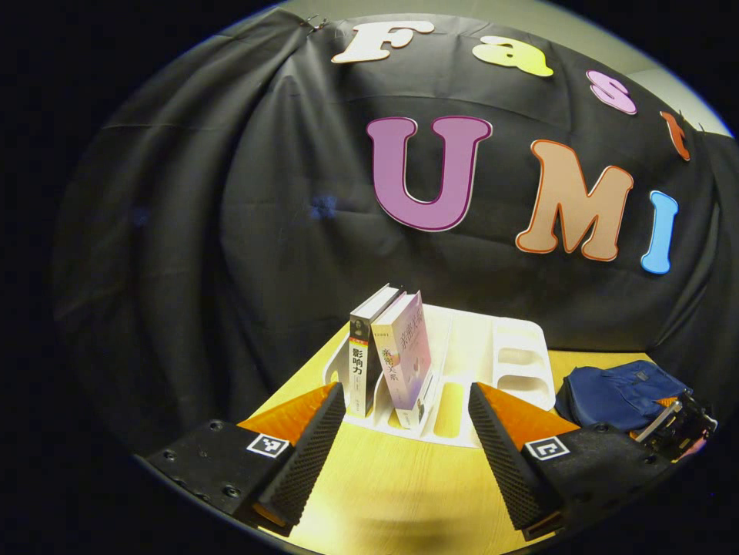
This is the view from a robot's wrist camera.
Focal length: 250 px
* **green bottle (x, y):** green bottle not visible
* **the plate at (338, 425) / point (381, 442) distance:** no plate in view
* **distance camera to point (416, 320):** 402 mm
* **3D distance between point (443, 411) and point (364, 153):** 672 mm
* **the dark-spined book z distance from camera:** 325 mm
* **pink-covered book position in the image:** (406, 359)
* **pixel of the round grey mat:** no round grey mat in view
